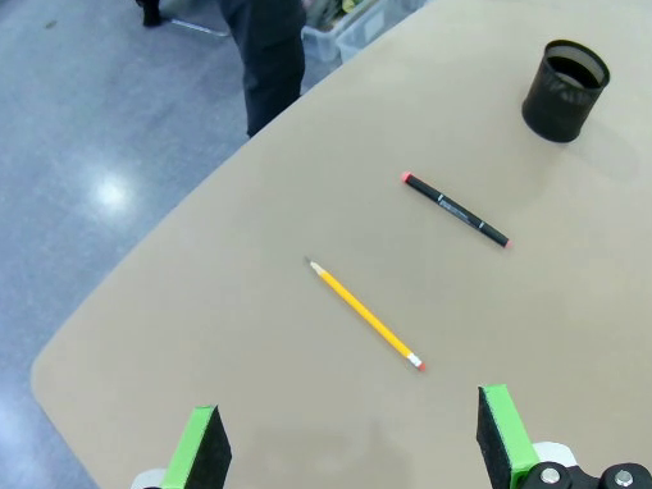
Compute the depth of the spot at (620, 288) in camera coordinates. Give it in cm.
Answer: 43.3cm
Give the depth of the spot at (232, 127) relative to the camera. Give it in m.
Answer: 1.752m
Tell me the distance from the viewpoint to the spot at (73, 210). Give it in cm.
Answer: 166.4cm
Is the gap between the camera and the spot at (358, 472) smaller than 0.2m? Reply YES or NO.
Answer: NO
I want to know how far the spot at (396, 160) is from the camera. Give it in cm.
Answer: 51.6cm
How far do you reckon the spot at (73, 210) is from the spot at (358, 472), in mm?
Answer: 1682mm
